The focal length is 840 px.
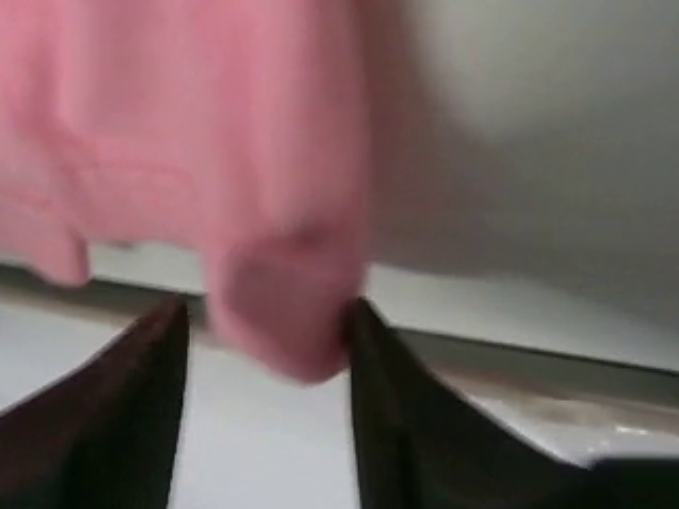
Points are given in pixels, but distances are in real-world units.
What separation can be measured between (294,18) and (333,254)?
0.044 meters

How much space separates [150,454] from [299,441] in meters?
0.123

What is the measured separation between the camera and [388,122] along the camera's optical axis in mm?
147

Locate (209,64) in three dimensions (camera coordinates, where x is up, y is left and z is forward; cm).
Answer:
(3.4, 2.3, 14.6)

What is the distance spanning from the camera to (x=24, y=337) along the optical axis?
27.7cm

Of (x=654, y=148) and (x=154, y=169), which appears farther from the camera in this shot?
(x=154, y=169)

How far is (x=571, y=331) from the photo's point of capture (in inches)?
6.45

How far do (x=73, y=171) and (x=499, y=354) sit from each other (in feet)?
0.335

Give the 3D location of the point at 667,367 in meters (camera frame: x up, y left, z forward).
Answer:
(-0.021, -0.060, 0.158)

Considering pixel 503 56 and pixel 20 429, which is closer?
pixel 20 429

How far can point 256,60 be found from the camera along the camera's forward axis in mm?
136

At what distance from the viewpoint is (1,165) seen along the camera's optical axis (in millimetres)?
205

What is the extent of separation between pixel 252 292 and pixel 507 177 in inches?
2.01

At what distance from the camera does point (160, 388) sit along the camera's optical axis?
0.122 meters

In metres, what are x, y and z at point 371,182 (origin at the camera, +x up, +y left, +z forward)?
(0.014, -0.006, 0.160)

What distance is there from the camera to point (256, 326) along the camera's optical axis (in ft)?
0.518

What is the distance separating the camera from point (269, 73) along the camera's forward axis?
0.135 meters

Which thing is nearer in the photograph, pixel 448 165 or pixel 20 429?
pixel 20 429

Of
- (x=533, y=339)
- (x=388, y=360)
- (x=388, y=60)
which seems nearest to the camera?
(x=388, y=360)

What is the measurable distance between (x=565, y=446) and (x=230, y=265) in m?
0.080

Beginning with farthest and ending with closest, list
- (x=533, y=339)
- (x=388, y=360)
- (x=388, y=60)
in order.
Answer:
1. (x=533, y=339)
2. (x=388, y=60)
3. (x=388, y=360)

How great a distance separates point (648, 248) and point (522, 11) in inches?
1.83

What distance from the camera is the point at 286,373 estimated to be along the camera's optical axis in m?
0.162
